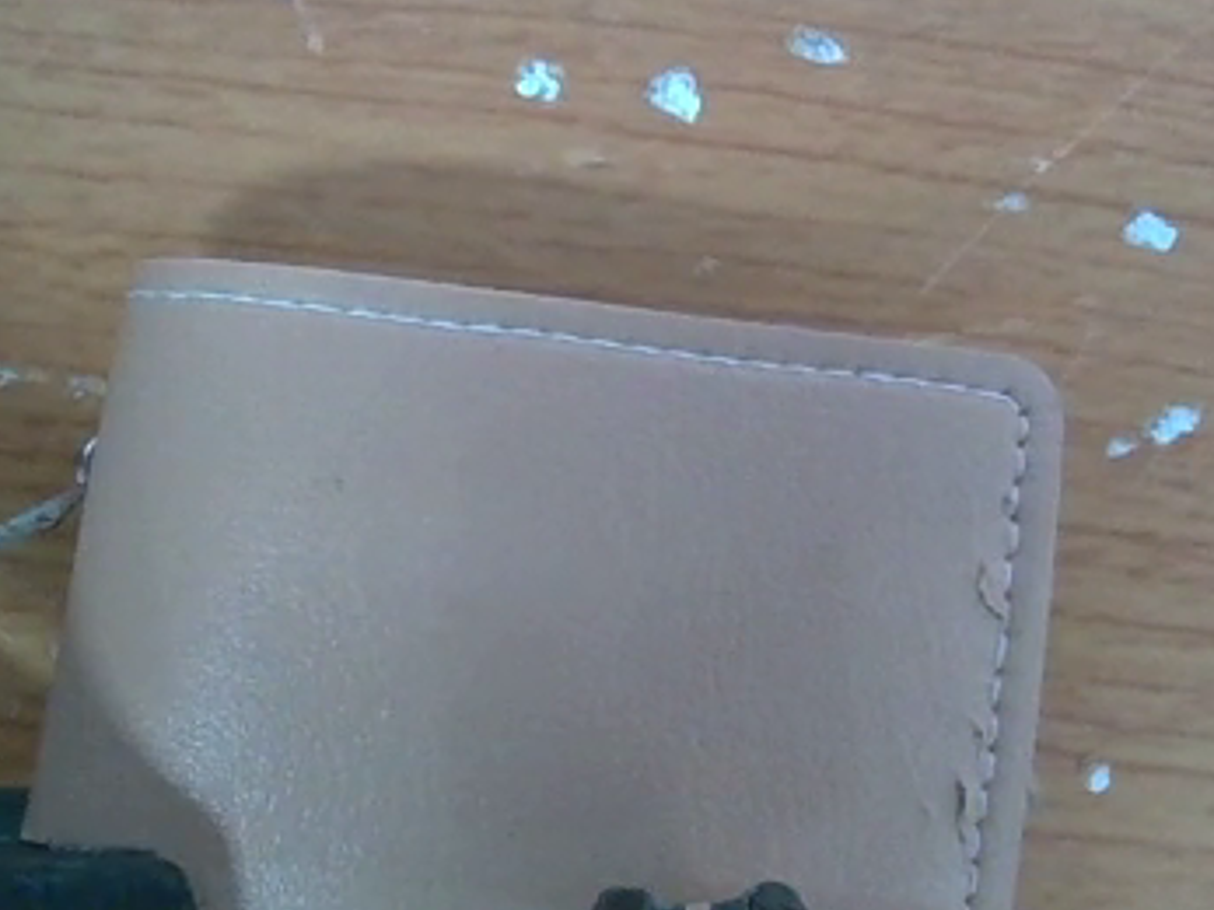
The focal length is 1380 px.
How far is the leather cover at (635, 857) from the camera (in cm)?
10.4
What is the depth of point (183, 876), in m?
0.100
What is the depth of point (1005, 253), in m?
0.124
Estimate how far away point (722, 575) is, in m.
0.104
